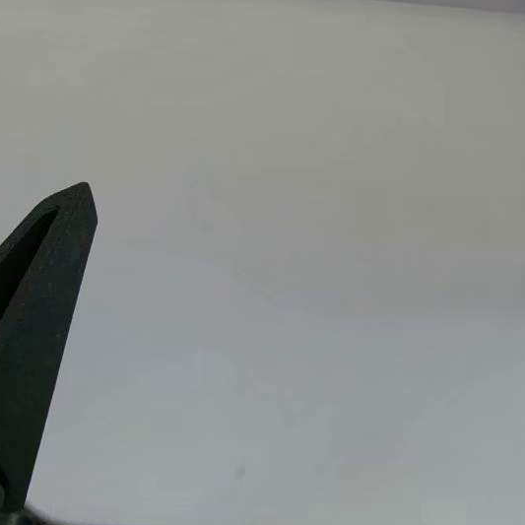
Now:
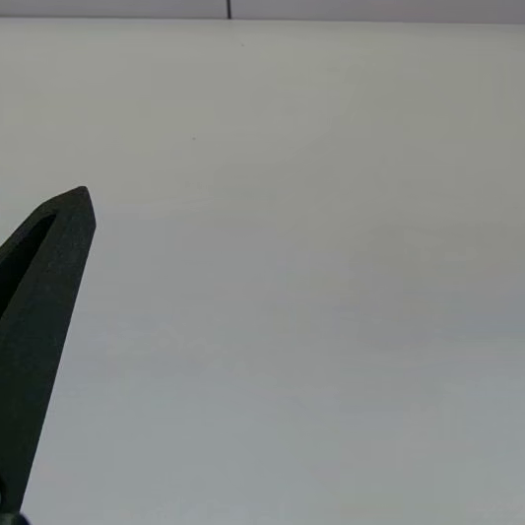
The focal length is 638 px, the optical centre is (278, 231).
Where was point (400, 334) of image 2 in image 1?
[360, 297]
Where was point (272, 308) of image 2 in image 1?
[246, 268]
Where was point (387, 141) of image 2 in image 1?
[363, 118]
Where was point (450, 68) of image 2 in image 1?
[428, 51]
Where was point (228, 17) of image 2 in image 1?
out of view
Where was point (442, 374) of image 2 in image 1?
[394, 335]
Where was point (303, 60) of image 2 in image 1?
[290, 33]
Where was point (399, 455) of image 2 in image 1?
[350, 402]
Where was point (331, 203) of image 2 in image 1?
[307, 174]
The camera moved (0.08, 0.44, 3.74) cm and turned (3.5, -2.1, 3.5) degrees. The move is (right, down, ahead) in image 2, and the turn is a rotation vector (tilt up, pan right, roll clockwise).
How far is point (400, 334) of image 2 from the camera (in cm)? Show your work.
In image 1: (360, 297)
Lens distortion: small
With the camera's turn undone = (360, 297) rotated by (-3.5, 2.1, -3.5) degrees = (390, 331)
Disparity in x = 390 − 400 = -10 px
Pixels from centre = 390 − 278 = 112 px
Depth = (focal length × move right − pixels from centre × move ahead) / disparity = (638 × 0.08 − 112 × 3.74) / (-10) = (51.04 − 418.88) / (-10) = -367.84 / (-10) = 36.8 cm
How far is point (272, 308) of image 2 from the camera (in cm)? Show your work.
In image 1: (246, 268)
Lens distortion: small
With the camera's turn undone = (246, 268) rotated by (-3.5, 2.1, -3.5) degrees = (273, 308)
Disparity in x = 273 − 272 = 1 px, too small to triangulate
Estimated depth ≈ 39.2 cm
